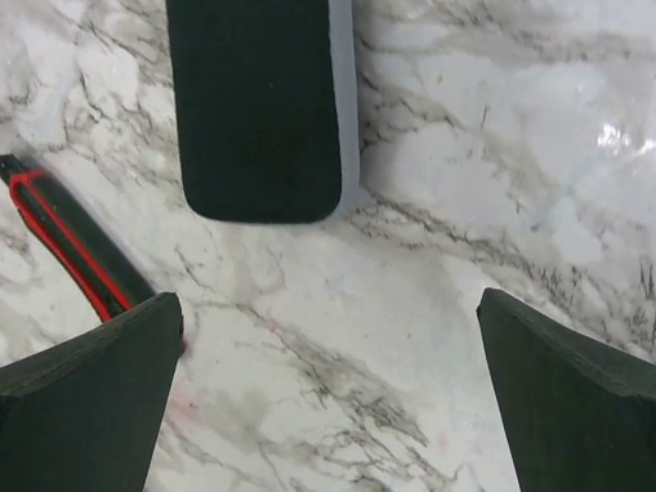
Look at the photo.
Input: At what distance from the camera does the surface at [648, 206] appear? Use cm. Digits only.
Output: 21.3
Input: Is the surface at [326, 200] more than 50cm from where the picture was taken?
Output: No
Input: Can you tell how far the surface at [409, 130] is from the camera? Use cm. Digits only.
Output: 23.7
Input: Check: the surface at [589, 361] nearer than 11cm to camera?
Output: Yes
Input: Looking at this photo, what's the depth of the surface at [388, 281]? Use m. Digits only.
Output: 0.266
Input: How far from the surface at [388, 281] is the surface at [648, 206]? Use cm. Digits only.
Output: 12.6
